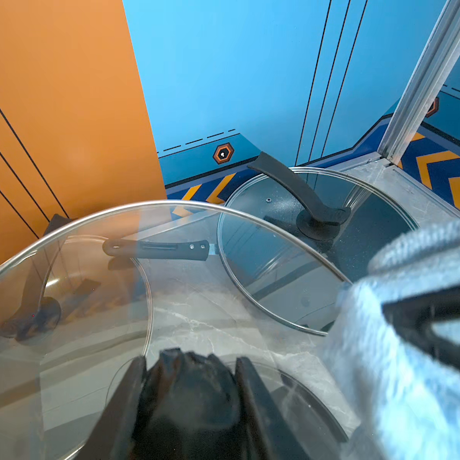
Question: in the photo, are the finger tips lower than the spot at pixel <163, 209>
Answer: yes

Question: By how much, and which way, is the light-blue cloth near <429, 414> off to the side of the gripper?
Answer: 85 millimetres right

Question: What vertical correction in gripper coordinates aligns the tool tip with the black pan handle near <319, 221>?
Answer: 73 millimetres down

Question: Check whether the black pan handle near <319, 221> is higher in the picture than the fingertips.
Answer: yes

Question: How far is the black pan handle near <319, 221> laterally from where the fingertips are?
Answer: 183 millimetres right

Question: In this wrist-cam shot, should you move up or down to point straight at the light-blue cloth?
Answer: down

